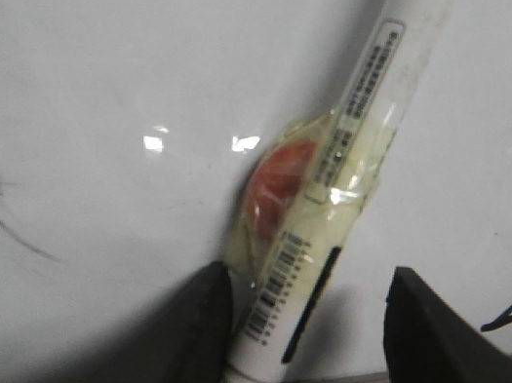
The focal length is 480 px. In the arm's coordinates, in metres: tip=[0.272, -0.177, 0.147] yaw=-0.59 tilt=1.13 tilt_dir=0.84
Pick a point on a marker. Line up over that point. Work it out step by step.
Marker: pixel (339, 163)
Going straight down, the gripper lands at: (308, 299)
Offset right in the picture: about -0.006 m (measured parallel to the ground, though from here the point appears right of the landing spot)
Offset up in the picture: about 0.013 m
Picture right, in the arm's axes = (cos(yaw), sin(yaw)) = (cos(-0.59), sin(-0.59)) = (0.831, -0.556)
Picture up, in the arm's axes = (-sin(yaw), cos(yaw)) = (0.556, 0.831)
Move = offset right * picture right + offset up * picture up = -0.006 * (0.831, -0.556) + 0.013 * (0.556, 0.831) = (0.002, 0.014) m
New position = tip + move = (0.272, -0.177) + (0.002, 0.014) = (0.274, -0.163) m
Length of the move = sqrt(0.002^2 + 0.014^2) = 0.014 m
Lined up already (within 0.02 m)? 0.014 < 0.02, so yes
